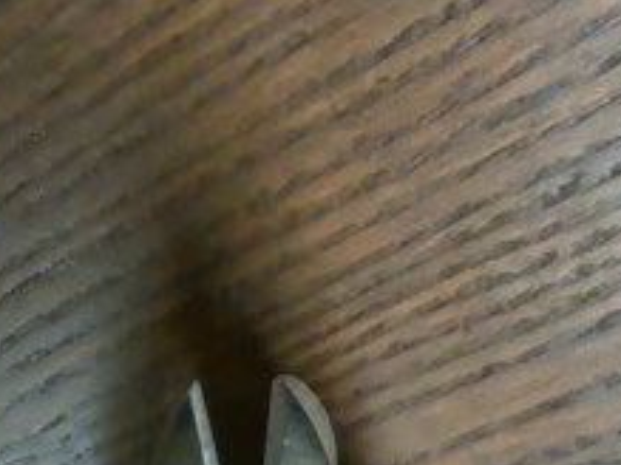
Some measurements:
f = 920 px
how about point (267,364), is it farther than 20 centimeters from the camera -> Nope.
